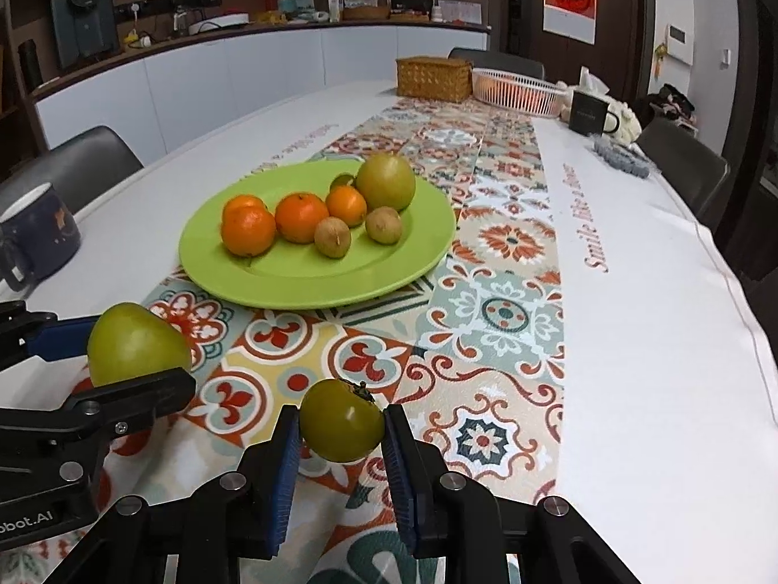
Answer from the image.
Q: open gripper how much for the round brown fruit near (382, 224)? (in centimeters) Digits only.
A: 2.6
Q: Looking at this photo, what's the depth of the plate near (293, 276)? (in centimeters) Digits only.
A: 23.6
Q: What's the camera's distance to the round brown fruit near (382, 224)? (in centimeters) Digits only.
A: 24.1
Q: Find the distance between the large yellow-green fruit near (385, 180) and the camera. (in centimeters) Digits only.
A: 25.8
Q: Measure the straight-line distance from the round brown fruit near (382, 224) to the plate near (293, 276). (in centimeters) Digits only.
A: 7.2
